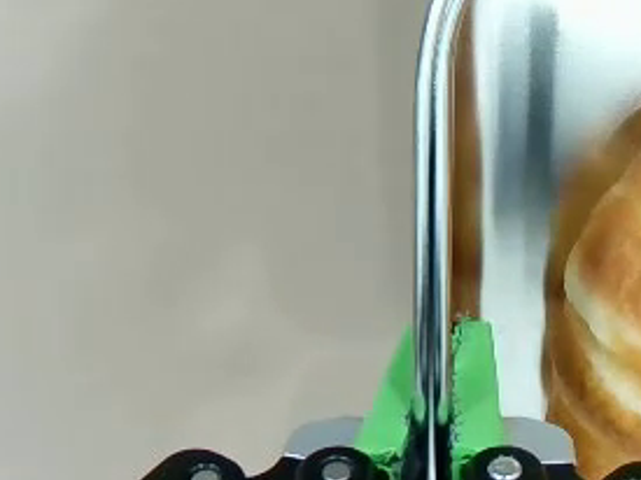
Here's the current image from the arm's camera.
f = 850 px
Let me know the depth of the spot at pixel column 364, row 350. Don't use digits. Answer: three hundred eighty-one millimetres
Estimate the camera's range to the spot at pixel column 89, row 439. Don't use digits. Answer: four hundred millimetres
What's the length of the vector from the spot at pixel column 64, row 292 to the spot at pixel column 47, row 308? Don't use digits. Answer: twelve millimetres
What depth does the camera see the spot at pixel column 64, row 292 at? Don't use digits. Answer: three hundred seventy-four millimetres
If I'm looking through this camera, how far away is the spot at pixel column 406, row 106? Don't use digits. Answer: three hundred forty-three millimetres
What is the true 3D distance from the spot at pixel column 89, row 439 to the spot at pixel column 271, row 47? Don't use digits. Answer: two hundred nine millimetres
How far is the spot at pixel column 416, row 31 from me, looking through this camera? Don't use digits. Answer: three hundred thirty-three millimetres
